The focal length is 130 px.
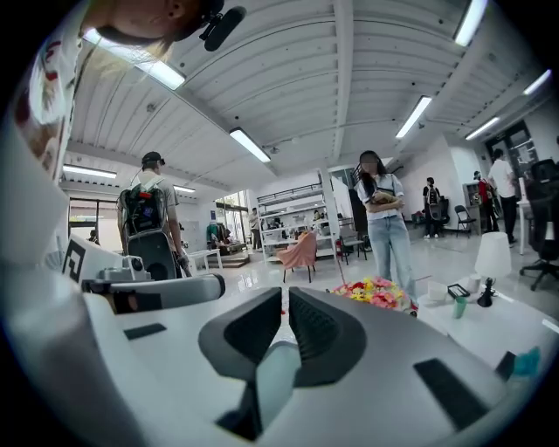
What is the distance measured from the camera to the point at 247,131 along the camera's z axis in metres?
2.157

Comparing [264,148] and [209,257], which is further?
[209,257]

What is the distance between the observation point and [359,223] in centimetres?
520.0

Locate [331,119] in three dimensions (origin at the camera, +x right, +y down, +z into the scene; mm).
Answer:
(930, -2017, 2081)

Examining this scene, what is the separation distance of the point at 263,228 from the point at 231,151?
88.68 inches

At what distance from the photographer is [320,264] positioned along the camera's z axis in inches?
118.04

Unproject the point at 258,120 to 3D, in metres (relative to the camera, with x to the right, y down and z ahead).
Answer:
(-0.439, -1.792, 1.926)

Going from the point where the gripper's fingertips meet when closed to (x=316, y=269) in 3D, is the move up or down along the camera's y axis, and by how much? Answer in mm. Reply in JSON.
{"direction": "down", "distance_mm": 950}

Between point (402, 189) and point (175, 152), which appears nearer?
point (402, 189)

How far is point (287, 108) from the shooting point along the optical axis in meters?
1.768

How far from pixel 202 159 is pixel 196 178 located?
87.2 centimetres

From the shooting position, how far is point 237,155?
2887 mm

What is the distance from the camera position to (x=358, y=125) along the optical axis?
6.885ft

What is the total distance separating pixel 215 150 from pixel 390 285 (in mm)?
3324

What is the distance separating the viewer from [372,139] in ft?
8.874

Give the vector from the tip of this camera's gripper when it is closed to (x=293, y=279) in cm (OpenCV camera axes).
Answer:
(19.3, 104.4, 231.7)

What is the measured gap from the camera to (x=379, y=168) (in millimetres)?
1069

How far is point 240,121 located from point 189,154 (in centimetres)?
139.9

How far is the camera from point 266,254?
4.015m

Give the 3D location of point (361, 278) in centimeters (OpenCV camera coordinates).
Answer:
(124.9, 88.5, 185.1)

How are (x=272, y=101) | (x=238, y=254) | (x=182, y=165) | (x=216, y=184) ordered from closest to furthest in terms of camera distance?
(x=272, y=101) < (x=182, y=165) < (x=216, y=184) < (x=238, y=254)

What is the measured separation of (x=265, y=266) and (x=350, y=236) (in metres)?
2.431

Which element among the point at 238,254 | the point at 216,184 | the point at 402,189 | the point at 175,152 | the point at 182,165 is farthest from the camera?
the point at 238,254

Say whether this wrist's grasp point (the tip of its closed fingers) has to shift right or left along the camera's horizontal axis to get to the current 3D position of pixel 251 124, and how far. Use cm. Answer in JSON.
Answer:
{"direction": "left", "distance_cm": 55.4}

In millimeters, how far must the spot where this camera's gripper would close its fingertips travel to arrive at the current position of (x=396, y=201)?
1318

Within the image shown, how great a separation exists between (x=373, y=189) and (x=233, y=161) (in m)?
3.166

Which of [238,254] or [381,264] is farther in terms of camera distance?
[238,254]
